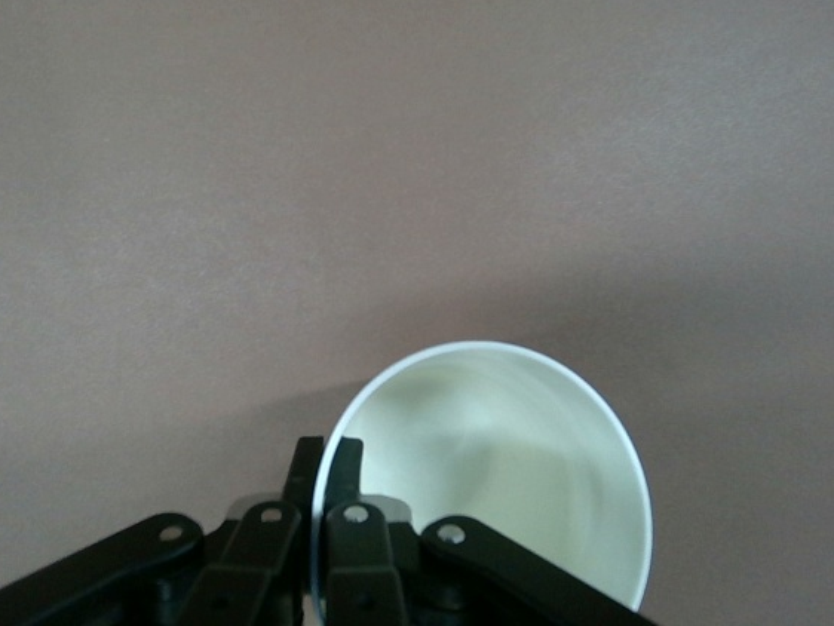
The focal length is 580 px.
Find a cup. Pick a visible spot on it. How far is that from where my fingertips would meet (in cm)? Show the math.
Where the fingertips would meet: at (327, 493), depth ≈ 16.4 cm
Cup: at (486, 432), depth ≈ 20.1 cm
Ahead = object depth − fingertip depth = 20.1 − 16.4 = 3.7 cm
Right of the fingertips ≈ 5.3 cm
Down from the fingertips ≈ -0.8 cm
Straight-line distance = √(ahead² + right² + down²) = √(3.7² + 5.3² + (-0.8)²) = 6.5 cm
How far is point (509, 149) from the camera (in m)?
0.209
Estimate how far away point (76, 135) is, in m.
0.214
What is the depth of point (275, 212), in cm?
21.1
